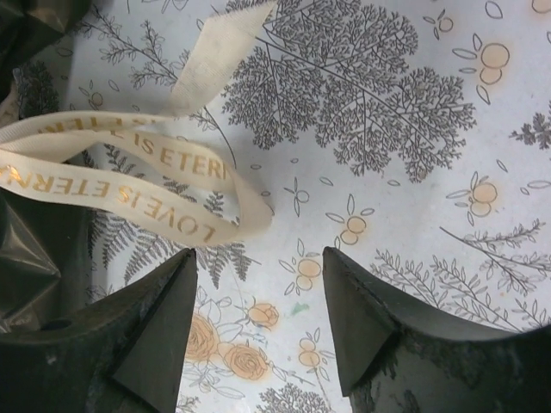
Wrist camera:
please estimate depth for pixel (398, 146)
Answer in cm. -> 18.0
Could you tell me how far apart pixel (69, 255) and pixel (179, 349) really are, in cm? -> 12.4
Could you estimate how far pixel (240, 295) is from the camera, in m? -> 0.226
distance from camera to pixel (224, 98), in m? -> 0.193
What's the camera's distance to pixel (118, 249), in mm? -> 239
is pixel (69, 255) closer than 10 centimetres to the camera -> No
